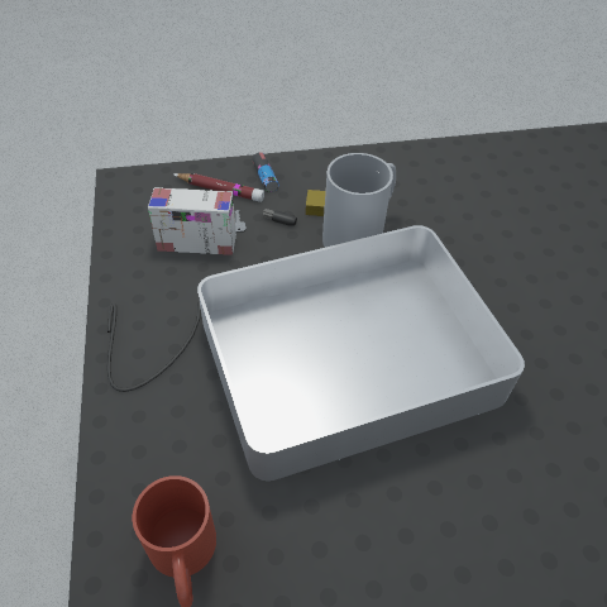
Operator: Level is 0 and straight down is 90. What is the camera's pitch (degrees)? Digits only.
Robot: 51
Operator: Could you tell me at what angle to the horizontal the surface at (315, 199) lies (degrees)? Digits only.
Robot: 1
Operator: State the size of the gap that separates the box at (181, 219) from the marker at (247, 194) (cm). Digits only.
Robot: 7
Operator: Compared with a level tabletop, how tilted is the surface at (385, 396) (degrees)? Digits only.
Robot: 0
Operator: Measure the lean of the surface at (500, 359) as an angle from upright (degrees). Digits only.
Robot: 0
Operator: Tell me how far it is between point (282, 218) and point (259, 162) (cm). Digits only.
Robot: 12
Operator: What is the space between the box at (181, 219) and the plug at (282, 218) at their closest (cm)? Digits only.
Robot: 5
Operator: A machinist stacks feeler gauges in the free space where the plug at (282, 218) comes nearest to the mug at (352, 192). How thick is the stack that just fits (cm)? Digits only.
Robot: 4
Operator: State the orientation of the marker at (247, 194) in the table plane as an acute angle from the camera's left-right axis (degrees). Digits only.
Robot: 19
